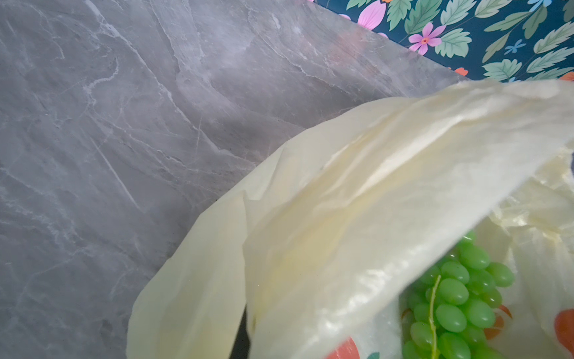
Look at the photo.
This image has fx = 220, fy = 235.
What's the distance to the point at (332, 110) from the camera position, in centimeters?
28.0 cm.
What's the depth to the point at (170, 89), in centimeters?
19.7 cm.
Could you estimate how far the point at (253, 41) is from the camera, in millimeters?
264 mm.
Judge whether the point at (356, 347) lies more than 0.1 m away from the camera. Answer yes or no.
Yes.
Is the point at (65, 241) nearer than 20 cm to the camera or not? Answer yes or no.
Yes.
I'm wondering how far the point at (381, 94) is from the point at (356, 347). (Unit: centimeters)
29.8 cm.
